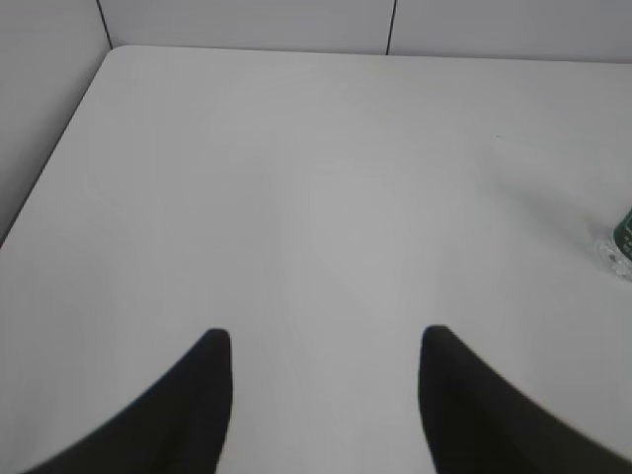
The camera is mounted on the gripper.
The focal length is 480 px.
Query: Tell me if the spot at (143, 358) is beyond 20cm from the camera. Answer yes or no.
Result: Yes
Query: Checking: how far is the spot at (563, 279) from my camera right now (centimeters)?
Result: It's 44.4cm away.
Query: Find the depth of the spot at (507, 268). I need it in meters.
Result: Looks like 0.451m.
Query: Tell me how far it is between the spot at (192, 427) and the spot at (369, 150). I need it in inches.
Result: They're about 19.5in apart.
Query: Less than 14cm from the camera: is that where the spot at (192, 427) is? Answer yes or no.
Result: Yes
